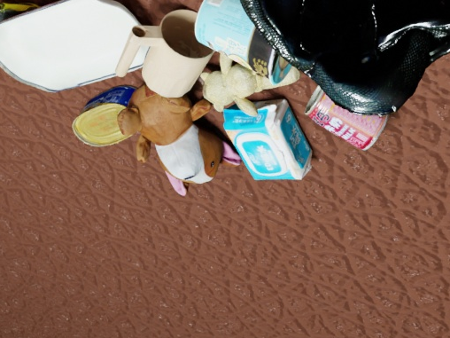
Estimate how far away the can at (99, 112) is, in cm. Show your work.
Opposite edges: (77, 138), (135, 88)
Real size: about 12.4 cm
Size in pixels = sqrt((135 - 77)^2 + (138 - 88)^2) = 77 px
Focal length: about 810 px
Distance from the camera = focal length * real size / size in pixels = 810 * 12.4 / 77 = 130.4 cm
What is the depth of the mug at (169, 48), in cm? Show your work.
Opposite edges: (192, 10), (155, 93)
Real size: about 12.6 cm
Size in pixels = sqrt((192 - 155)^2 + (93 - 10)^2) = 91 px
Distance from the camera = focal length * real size / size in pixels = 810 * 12.6 / 91 = 112.2 cm
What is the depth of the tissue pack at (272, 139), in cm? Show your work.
Opposite edges: (228, 138), (306, 138)
Real size: about 11.4 cm
Size in pixels = 306 - 228 = 78 px
Distance from the camera = focal length * real size / size in pixels = 810 * 11.4 / 78 = 118.4 cm
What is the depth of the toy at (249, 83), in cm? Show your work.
Opposite edges: (199, 80), (300, 73)
Real size: about 14.0 cm
Size in pixels = sqrt((300 - 199)^2 + (80 - 73)^2) = 101 px
Distance from the camera = focal length * real size / size in pixels = 810 * 14.0 / 101 = 112.3 cm
